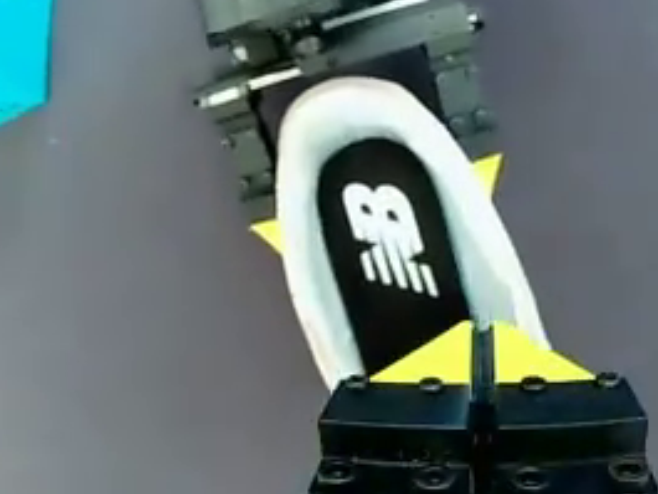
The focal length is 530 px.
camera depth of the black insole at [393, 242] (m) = 0.241
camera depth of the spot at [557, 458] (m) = 0.078
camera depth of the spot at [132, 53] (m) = 0.332
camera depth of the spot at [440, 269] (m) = 0.235
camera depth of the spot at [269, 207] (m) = 0.246
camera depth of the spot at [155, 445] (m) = 0.311
